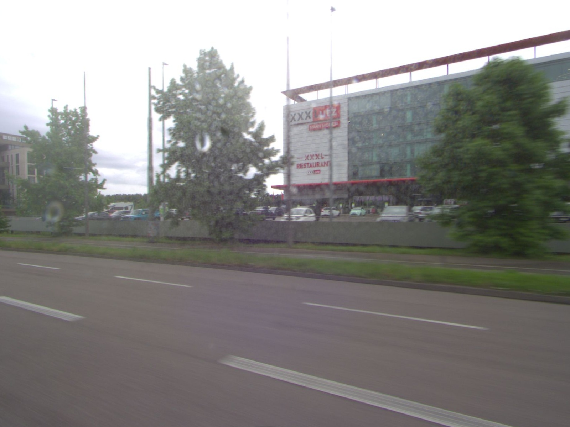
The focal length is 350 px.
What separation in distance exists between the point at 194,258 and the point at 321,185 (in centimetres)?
6169

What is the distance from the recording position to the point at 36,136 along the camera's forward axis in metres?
25.9

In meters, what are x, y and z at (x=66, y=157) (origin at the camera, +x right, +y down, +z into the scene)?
(-17.47, -4.32, 27.06)

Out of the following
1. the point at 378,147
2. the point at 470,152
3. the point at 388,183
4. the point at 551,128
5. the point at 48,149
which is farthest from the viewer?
the point at 378,147

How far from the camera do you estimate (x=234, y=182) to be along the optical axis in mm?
20222

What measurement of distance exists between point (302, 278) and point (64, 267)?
26.3 ft

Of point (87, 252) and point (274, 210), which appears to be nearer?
point (87, 252)

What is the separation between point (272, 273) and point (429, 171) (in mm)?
7993

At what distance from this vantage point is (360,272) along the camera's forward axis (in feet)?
30.3

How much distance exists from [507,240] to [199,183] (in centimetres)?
1316

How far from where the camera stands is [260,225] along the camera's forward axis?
24098mm

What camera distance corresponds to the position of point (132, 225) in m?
30.6

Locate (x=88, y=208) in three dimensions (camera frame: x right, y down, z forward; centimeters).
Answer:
(-1398, -35, 2410)

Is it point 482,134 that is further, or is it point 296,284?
point 482,134

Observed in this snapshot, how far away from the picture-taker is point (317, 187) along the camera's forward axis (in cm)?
7886

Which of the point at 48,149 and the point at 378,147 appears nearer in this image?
the point at 48,149

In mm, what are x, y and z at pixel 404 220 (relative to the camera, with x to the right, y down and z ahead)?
(6950, 421, 20828)

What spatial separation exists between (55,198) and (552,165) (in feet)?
98.4

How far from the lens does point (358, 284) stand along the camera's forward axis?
8.71 m

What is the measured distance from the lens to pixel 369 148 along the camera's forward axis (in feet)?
243

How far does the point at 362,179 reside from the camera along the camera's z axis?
74.5 meters

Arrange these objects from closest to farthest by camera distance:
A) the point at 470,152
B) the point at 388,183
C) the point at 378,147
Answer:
the point at 470,152
the point at 388,183
the point at 378,147

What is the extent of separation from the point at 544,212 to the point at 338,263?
7.52 m
